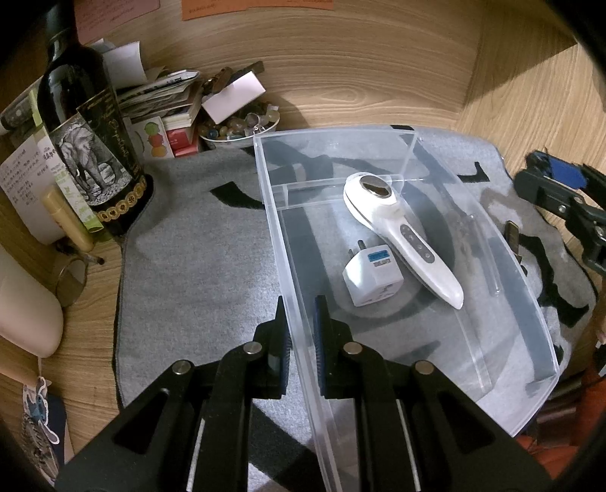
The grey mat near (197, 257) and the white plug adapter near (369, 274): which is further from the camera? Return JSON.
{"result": "grey mat"}
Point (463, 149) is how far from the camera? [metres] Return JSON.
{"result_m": 0.322}
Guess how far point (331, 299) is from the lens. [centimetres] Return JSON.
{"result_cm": 17.4}
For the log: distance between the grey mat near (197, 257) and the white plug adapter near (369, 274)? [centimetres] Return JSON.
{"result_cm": 14.3}
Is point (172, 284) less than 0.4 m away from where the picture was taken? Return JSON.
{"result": true}
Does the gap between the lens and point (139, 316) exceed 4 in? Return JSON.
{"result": true}
